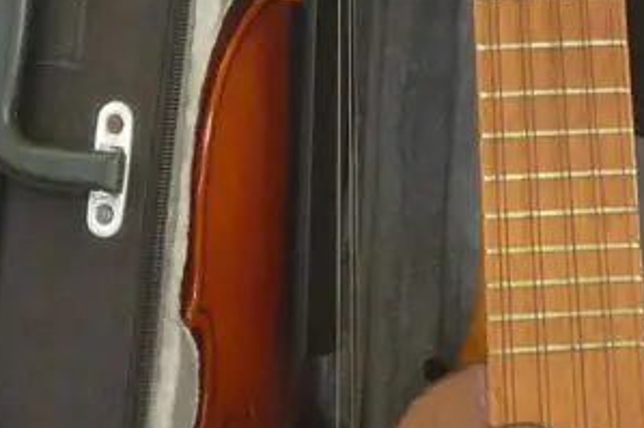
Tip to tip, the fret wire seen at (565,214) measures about 49mm.
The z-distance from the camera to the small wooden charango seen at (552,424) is 1165mm.
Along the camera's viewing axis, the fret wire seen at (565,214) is 1175mm out.
